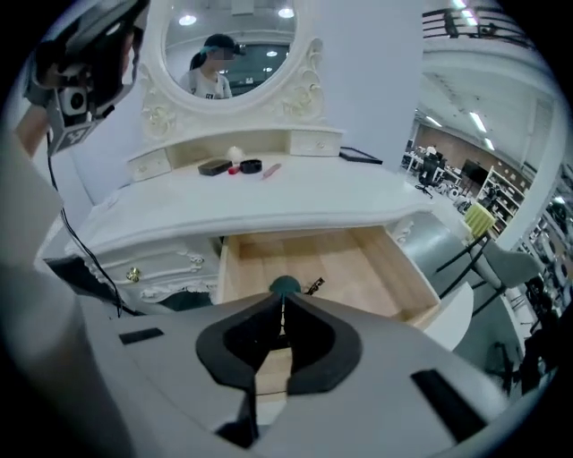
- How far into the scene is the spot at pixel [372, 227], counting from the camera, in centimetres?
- 27.4 centimetres
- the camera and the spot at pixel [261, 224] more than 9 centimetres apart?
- yes
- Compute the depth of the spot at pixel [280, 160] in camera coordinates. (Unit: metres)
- 0.364 metres
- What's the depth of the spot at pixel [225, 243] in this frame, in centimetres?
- 21.0 centimetres
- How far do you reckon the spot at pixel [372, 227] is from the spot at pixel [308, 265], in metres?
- 0.165 metres
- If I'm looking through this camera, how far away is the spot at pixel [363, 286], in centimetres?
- 23.7 centimetres
